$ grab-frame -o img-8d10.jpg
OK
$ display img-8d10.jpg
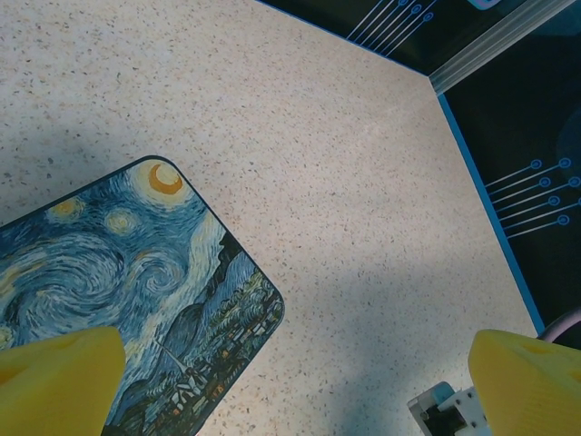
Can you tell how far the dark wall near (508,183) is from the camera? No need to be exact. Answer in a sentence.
That's 687 millimetres.
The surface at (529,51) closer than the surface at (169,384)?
No
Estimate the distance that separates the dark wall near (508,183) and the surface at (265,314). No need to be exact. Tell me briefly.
Roughly 661 millimetres.
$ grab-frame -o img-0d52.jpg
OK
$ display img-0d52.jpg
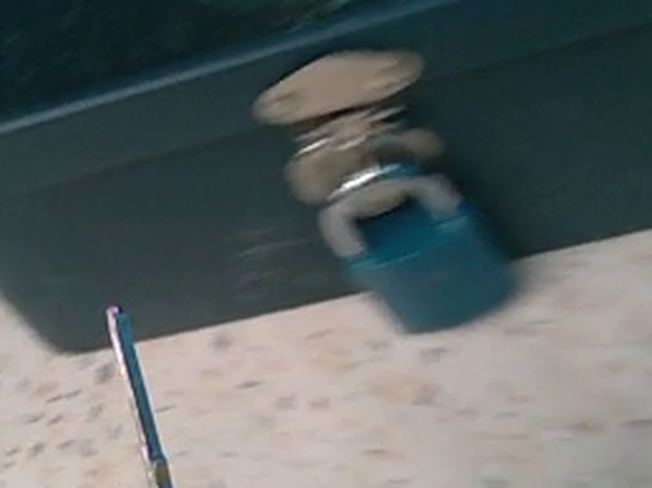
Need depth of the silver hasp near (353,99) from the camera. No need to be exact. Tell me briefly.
Looks like 153 millimetres.
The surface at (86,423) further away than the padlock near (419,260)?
Yes
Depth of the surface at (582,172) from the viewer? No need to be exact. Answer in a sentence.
The surface at (582,172) sits about 179 millimetres away.
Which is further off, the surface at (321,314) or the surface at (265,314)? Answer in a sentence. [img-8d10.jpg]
It's the surface at (321,314).
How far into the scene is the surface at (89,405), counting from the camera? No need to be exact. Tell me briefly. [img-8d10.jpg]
Around 80 millimetres.
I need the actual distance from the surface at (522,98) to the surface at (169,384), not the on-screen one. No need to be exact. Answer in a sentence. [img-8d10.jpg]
That's roughly 773 millimetres.
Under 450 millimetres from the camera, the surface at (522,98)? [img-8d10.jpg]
No
